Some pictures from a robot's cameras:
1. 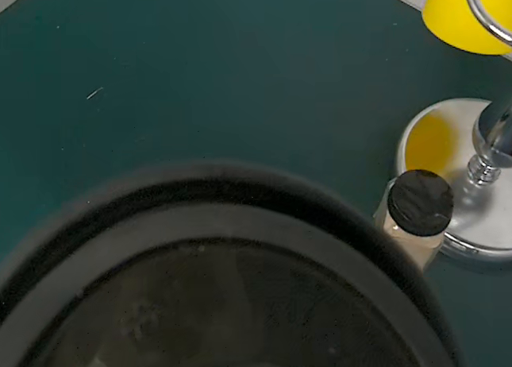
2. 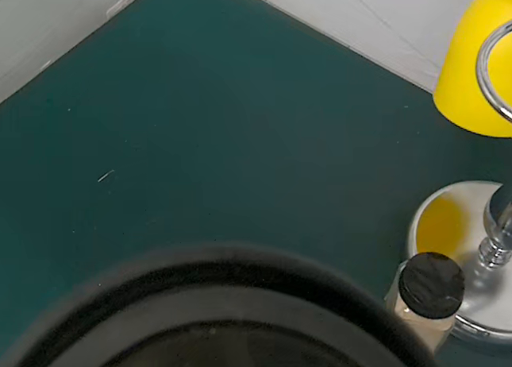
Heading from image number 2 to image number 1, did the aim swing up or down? down
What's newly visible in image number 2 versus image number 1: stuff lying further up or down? up
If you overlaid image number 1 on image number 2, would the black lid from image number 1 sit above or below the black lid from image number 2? above
